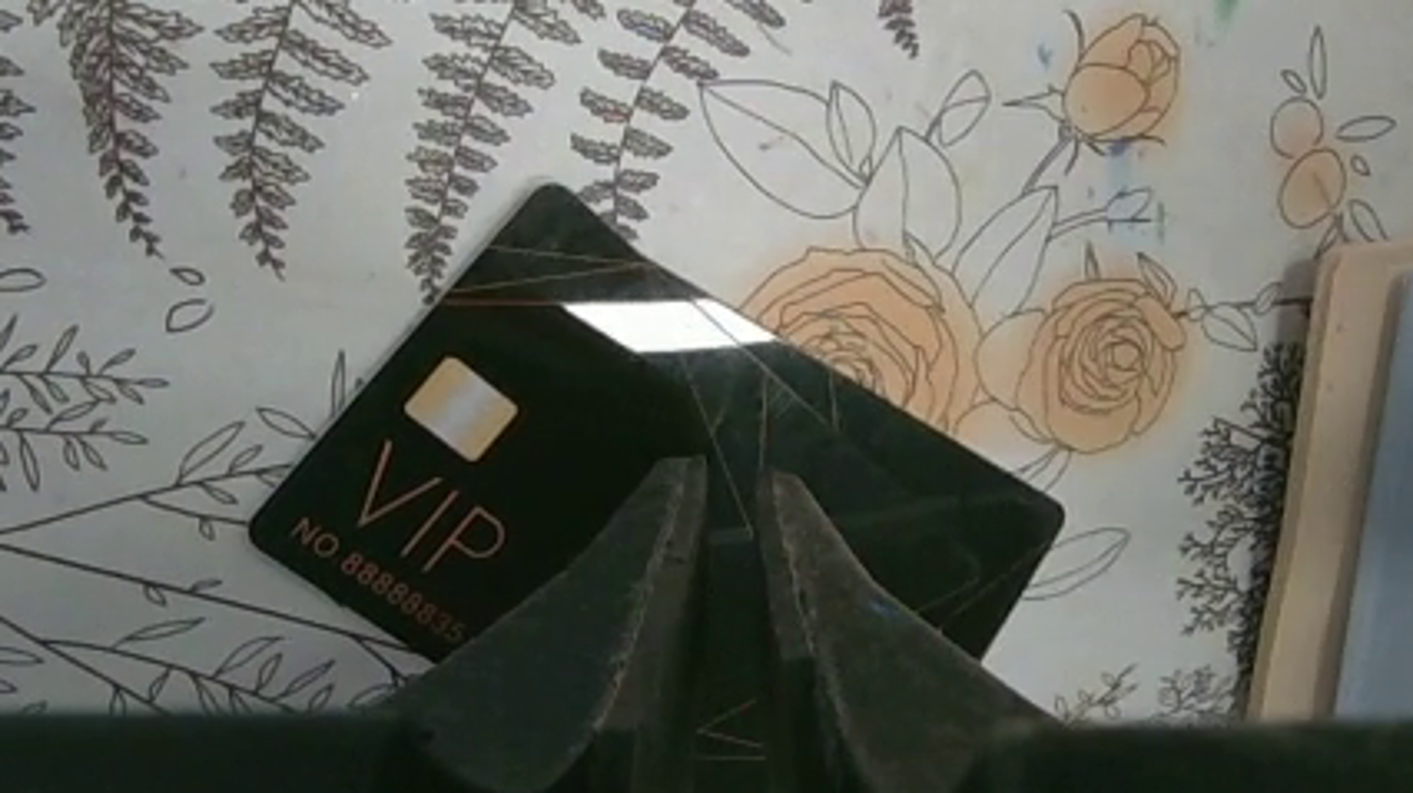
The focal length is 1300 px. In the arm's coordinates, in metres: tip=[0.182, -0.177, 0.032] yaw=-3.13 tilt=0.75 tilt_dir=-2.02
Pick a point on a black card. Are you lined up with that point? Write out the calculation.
Black card: pixel (572, 363)
Spot straight below the gripper: (676, 459)
Error right in the picture ≈ -0.013 m
Error up in the picture ≈ 0.014 m
Picture right, in the arm's axes = (cos(yaw), sin(yaw)) = (cos(-3.13), sin(-3.13)) = (-1.000, -0.012)
Picture up, in the arm's axes = (-sin(yaw), cos(yaw)) = (0.012, -1.000)
Move = error right × picture right + error up × picture up = -0.013 × (-1.000, -0.012) + 0.014 × (0.012, -1.000) = (0.013, -0.014) m
New position = tip + move = (0.182, -0.177) + (0.013, -0.014) = (0.195, -0.191) m
Distance to move = √(0.013² + (-0.014)²) = 0.019 m
Lined up (within 0.02 m)? 0.019 < 0.02, so yes
